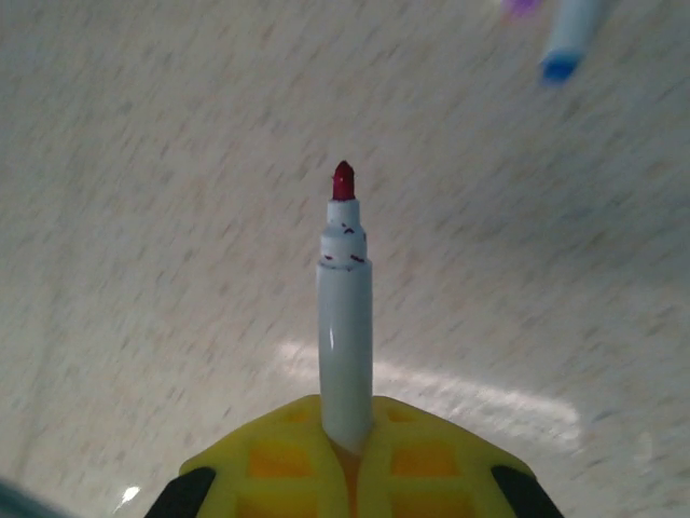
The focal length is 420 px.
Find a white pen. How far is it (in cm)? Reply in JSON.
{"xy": [343, 270], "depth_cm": 6.4}
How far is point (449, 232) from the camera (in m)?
0.14
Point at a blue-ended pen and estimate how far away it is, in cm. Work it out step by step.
Location: (576, 21)
Edge pixels: (551, 32), (588, 46)
Size in pixels = √((588 − 551)² + (46 − 32)²) = 40 px
True size ≈ 1.1 cm
Distance from the camera = focal length × true size ÷ size in pixels = 420 × 1.1 ÷ 40 = 11.6 cm
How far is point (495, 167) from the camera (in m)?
0.14
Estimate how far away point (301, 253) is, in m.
0.17
